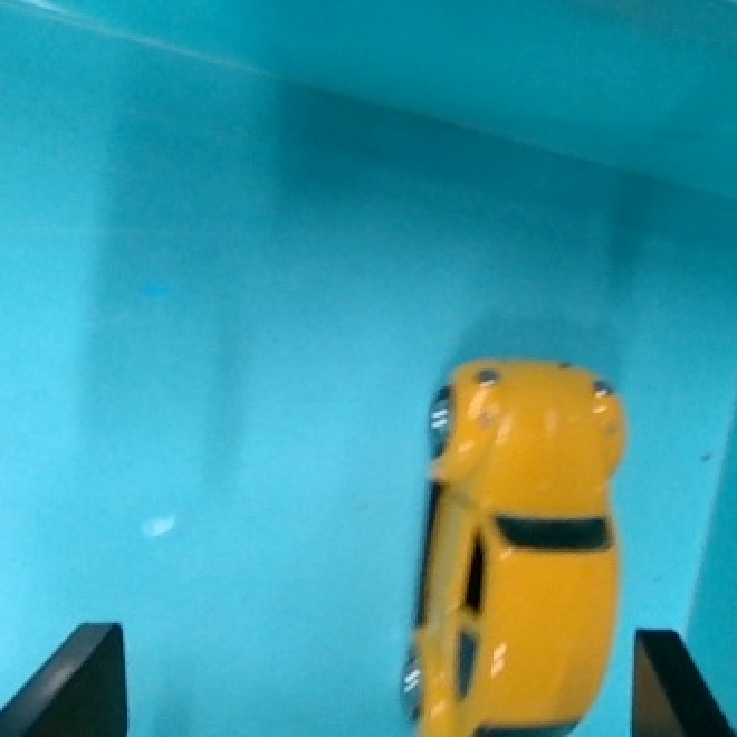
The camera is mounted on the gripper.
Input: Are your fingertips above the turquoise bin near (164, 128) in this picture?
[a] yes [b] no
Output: [b] no
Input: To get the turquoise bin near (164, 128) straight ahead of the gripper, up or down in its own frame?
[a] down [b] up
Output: [b] up
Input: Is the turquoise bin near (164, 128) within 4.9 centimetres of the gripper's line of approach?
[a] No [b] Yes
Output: [a] No
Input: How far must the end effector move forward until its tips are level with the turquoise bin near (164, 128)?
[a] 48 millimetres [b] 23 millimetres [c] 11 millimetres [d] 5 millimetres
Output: [a] 48 millimetres
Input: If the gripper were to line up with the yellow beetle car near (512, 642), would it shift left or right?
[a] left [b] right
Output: [b] right
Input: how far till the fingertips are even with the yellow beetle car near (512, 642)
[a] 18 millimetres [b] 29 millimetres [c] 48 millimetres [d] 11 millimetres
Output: [b] 29 millimetres
